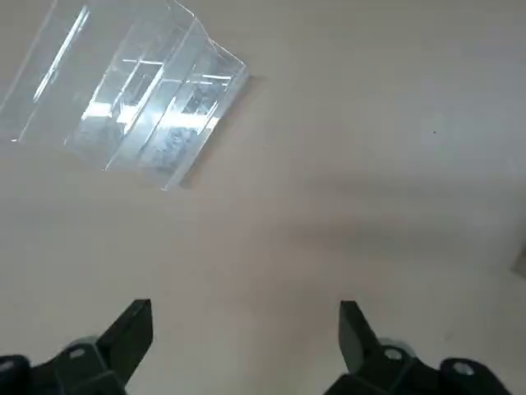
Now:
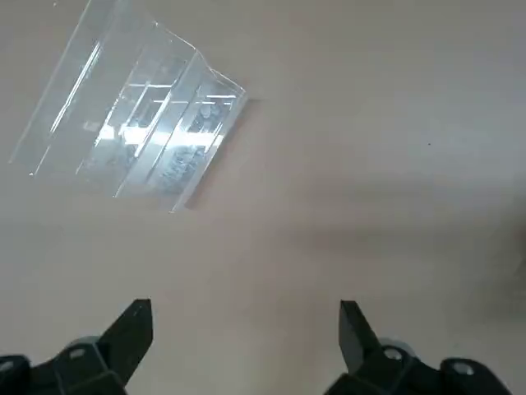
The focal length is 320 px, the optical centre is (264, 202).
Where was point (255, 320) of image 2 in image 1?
[245, 303]
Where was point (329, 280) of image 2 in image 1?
[322, 267]
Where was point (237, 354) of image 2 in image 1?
[226, 336]
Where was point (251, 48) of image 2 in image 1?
[253, 22]
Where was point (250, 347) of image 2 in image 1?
[239, 330]
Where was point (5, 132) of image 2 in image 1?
out of view
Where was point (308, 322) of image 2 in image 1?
[299, 308]
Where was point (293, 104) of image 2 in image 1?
[295, 84]
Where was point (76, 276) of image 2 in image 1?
[67, 251]
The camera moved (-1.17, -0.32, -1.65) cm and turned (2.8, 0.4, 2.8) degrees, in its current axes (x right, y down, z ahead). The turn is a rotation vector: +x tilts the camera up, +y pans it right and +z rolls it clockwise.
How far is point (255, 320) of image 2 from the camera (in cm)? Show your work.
Same point in image 1: (245, 303)
Lens distortion: small
Corrected for the turn = (245, 303) rotated by (-2.8, -0.4, -2.8) degrees = (248, 321)
Shift in x = 248 - 255 = -7 px, too small to triangulate
Depth by eye ≈ 62.4 cm
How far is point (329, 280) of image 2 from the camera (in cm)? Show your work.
Same point in image 1: (322, 267)
Lens distortion: small
Corrected for the turn = (322, 267) rotated by (-2.8, -0.4, -2.8) degrees = (324, 280)
Shift in x = 324 - 329 = -5 px, too small to triangulate
Depth by eye ≈ 61.3 cm
